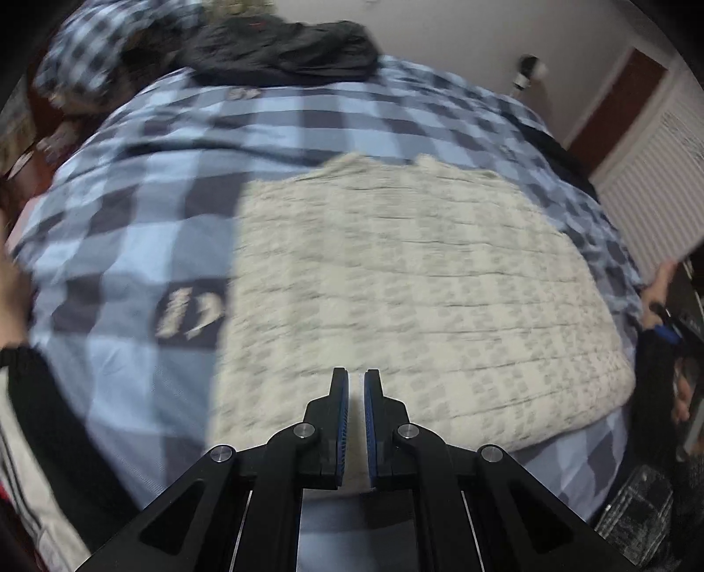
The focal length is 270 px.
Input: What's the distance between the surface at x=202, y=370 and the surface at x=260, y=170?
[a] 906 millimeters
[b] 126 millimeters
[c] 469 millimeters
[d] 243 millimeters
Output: d
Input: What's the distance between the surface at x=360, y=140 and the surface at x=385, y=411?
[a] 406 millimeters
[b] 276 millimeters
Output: a
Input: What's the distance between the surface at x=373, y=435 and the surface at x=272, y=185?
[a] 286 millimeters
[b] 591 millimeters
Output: a
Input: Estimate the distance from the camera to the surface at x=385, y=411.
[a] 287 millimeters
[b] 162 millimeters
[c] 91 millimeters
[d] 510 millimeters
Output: c
